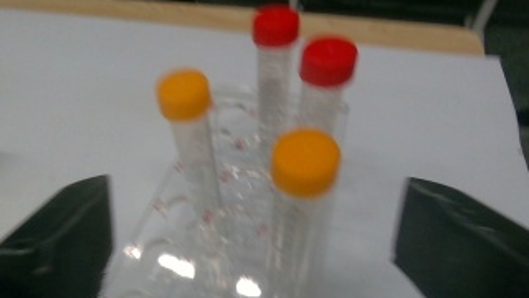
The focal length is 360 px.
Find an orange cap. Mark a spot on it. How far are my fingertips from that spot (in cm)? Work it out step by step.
Where the fingertips would meet: at (246, 197), depth ≈ 11.2 cm
Orange cap: at (306, 149), depth ≈ 10.8 cm
Ahead = object depth − fingertip depth = 10.8 − 11.2 = -0.4 cm
Right of the fingertips ≈ 1.8 cm
Down from the fingertips ≈ -1.5 cm
Straight-line distance = √(ahead² + right² + down²) = √((-0.4)² + 1.8² + (-1.5)²) = 2.4 cm
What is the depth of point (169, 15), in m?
0.49
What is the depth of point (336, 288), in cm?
20.3
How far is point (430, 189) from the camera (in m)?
0.08
